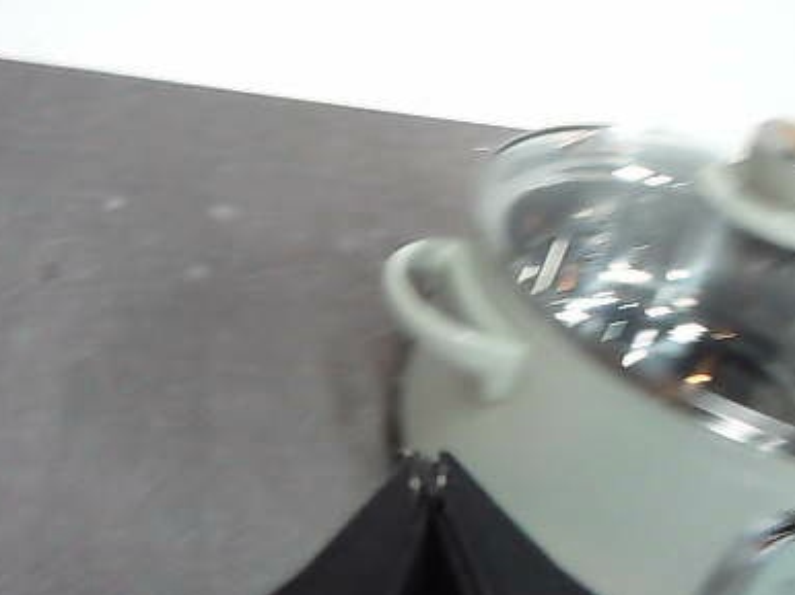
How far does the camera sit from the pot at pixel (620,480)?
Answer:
about 0.315m
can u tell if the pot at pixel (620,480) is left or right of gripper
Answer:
right
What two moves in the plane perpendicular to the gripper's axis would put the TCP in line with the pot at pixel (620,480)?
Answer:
right 0.065m and down 0.097m
